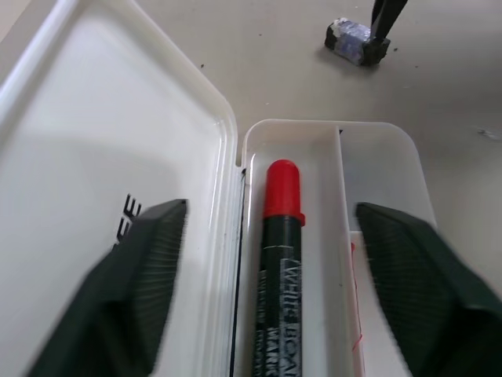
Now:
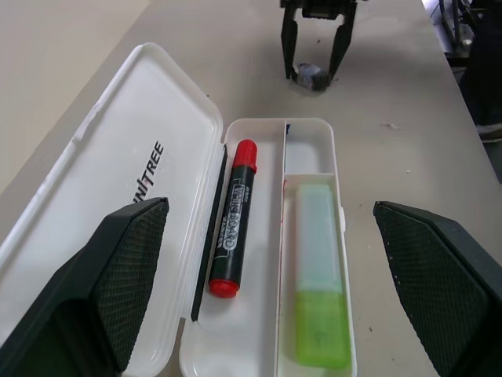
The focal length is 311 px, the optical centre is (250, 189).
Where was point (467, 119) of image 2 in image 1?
out of view
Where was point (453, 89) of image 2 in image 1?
out of view
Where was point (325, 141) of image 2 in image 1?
[400, 162]
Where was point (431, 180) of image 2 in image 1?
out of view
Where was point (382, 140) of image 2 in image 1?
[479, 157]
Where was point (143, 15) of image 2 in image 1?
out of view
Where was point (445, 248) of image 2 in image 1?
on the gripper
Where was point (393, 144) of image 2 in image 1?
[498, 166]
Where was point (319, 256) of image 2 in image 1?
out of view
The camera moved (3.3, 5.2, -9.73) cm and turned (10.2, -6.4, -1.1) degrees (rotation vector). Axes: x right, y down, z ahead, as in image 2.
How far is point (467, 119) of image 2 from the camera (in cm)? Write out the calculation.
Match in image 1: out of view, so can't triangulate
Depth ≈ 24.8 cm
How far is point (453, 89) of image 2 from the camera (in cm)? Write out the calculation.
Match in image 1: out of view, so can't triangulate
Depth ≈ 27.3 cm
